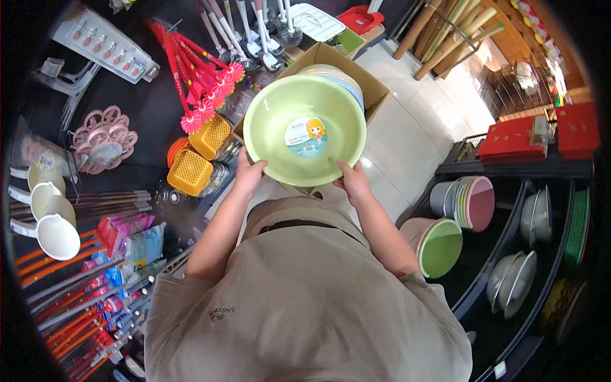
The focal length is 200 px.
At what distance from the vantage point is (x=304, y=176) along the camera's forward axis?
23.72 inches

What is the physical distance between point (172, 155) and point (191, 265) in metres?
0.98

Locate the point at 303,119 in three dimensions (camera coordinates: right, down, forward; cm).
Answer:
(-1.0, -24.7, 62.9)

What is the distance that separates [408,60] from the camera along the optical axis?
151.4 centimetres

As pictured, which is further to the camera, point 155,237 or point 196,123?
point 155,237

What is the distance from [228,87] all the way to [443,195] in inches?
57.87

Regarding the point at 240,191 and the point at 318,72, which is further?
the point at 318,72

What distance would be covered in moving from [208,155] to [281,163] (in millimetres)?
664

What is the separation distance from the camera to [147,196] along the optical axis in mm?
811

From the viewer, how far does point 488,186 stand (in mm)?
861

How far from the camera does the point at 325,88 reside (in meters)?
0.55

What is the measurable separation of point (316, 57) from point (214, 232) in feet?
2.98

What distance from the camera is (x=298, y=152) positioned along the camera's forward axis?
0.63 meters

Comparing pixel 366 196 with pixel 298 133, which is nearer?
pixel 366 196

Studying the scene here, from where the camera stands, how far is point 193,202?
1.16 metres

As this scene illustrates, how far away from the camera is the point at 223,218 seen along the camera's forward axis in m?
0.39

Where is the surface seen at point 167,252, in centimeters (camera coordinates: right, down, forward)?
(-103.1, 43.8, 114.3)

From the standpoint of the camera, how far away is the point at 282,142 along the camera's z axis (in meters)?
0.62

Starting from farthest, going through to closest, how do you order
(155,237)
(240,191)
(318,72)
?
(155,237) > (318,72) > (240,191)

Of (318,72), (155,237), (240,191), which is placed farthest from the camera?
(155,237)

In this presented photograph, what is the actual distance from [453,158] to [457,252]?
3.162ft

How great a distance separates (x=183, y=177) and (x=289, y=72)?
32.83 inches

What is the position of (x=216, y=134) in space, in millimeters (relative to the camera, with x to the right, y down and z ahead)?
(-527, -340, 1028)
